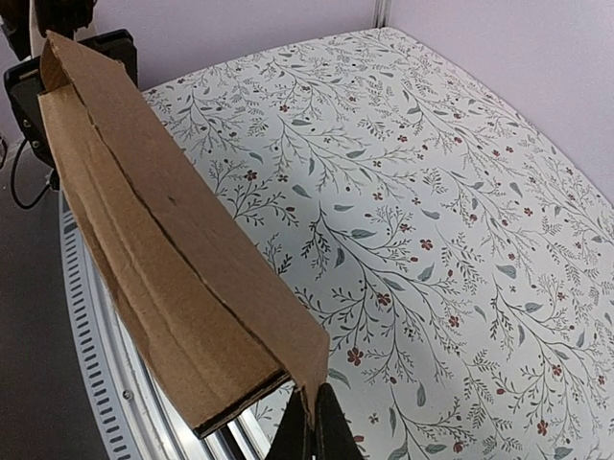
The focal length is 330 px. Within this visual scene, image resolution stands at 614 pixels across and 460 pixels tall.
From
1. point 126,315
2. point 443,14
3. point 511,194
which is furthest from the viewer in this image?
point 443,14

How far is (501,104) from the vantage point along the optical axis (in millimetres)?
588

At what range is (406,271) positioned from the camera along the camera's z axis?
1.232ft

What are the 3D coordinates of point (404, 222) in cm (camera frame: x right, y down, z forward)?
(12.5, -0.7, 41.3)

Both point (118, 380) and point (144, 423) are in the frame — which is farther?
point (118, 380)

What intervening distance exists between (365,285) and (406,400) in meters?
0.138

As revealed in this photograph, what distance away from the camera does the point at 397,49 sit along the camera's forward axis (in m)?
0.695

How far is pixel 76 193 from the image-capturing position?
0.331 ft

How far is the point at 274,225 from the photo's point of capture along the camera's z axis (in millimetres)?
408

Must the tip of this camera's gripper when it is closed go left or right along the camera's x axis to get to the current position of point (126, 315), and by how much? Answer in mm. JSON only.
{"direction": "left", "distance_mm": 61}

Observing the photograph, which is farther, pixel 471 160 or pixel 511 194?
pixel 471 160

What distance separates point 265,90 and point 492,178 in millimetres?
430

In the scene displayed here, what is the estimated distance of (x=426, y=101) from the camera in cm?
57.0

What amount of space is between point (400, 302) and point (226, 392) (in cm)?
29.8

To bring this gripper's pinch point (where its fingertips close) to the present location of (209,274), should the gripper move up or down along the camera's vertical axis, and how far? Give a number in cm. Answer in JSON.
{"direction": "up", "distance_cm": 3.9}

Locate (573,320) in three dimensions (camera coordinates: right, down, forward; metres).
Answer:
(0.361, 0.126, 0.332)

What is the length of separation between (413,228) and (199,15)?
0.607 m

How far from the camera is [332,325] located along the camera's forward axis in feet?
1.112

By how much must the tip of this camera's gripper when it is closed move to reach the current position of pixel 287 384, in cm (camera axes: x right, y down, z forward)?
(-2.2, 10.3, 20.6)

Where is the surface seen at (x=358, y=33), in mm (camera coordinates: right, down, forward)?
(129, -505, 737)

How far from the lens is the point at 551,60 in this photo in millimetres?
455

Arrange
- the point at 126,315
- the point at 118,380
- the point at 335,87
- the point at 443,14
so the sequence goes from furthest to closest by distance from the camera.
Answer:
1. the point at 443,14
2. the point at 335,87
3. the point at 118,380
4. the point at 126,315

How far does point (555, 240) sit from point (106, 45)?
586mm

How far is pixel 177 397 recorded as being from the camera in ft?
0.283

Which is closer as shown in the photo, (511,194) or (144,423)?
(144,423)

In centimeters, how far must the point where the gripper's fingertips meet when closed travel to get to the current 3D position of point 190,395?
3.8

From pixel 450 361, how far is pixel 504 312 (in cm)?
9.9
